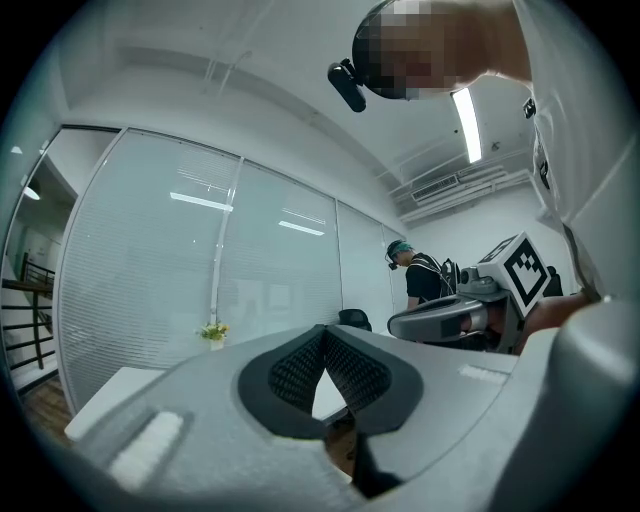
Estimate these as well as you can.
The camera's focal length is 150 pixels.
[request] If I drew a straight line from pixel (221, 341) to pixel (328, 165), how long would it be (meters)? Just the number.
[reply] 2.14
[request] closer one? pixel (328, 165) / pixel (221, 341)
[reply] pixel (221, 341)
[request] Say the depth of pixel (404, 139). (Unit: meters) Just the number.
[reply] 1.81
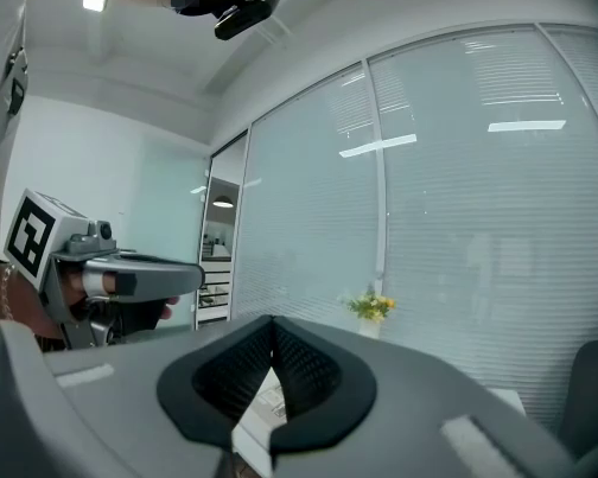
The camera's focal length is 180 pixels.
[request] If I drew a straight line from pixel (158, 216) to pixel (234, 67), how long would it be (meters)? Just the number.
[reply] 2.31
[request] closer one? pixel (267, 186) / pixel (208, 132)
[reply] pixel (267, 186)
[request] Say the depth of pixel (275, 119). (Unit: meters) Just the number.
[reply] 1.35
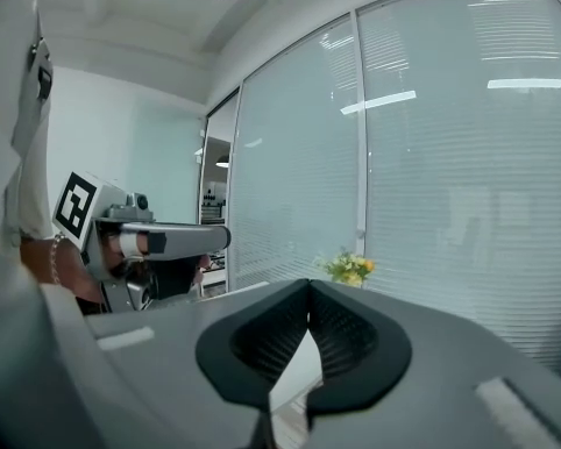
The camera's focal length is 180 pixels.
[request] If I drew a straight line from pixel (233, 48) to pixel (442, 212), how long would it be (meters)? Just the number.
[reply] 2.92
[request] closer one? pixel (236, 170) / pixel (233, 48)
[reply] pixel (236, 170)
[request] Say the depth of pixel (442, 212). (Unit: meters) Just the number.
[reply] 0.43
